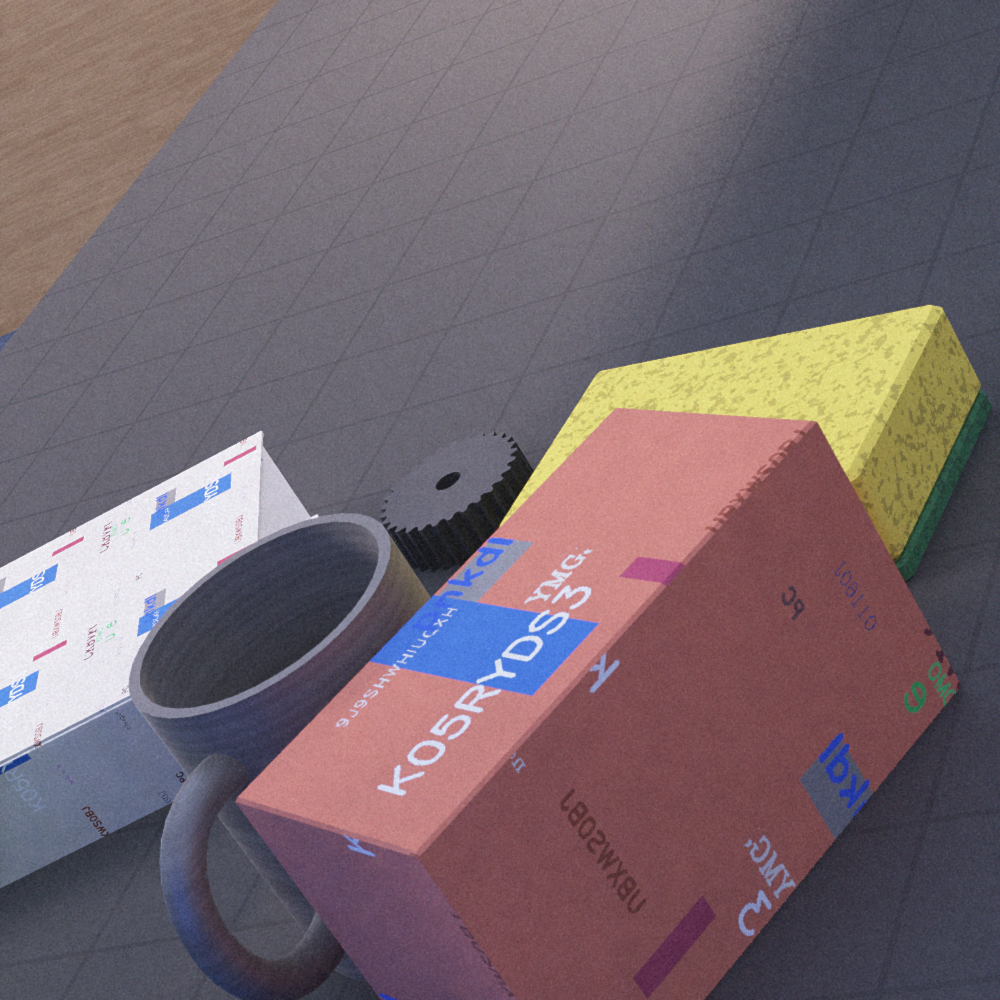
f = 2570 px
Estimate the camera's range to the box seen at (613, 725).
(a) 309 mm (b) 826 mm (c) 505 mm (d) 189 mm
c
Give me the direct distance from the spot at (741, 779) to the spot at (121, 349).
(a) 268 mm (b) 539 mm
b
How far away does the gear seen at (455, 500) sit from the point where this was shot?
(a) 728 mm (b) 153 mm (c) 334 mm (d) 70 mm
a
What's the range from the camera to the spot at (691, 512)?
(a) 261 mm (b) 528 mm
b
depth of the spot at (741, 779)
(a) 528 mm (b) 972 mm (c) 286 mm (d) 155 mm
a
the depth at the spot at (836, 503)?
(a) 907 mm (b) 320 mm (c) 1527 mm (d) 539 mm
d
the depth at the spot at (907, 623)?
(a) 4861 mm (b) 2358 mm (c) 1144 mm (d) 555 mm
d
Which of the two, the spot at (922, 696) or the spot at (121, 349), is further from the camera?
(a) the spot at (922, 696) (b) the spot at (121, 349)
b
